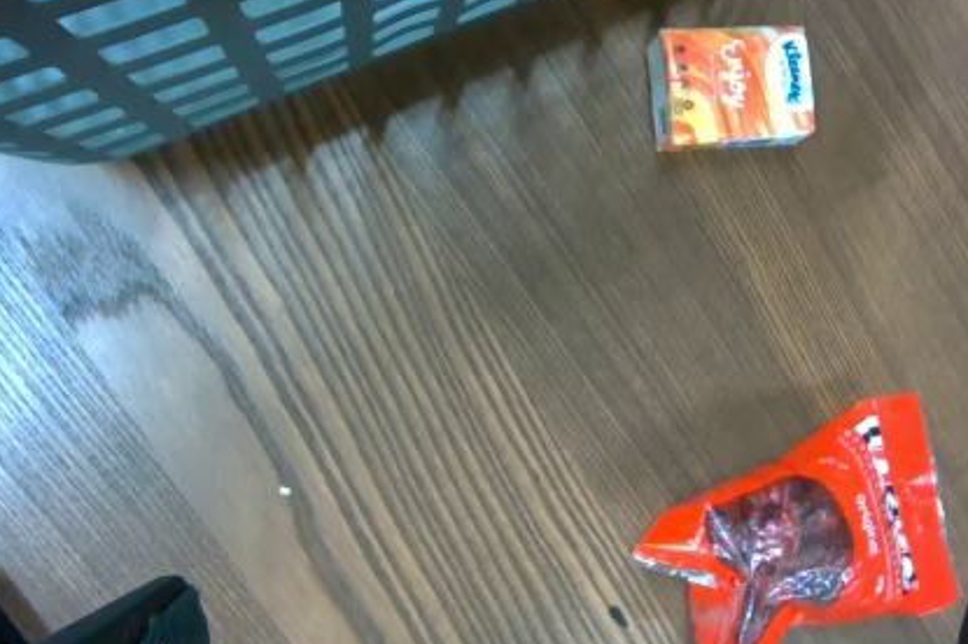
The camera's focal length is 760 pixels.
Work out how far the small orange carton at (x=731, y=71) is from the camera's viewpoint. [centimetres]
35.0 centimetres
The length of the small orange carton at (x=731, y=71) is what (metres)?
0.077 metres
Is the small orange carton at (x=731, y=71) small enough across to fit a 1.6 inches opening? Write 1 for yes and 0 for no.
0
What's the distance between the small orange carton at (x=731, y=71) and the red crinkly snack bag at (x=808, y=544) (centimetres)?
22.0 centimetres
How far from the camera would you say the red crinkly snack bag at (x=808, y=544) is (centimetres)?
34.3 centimetres
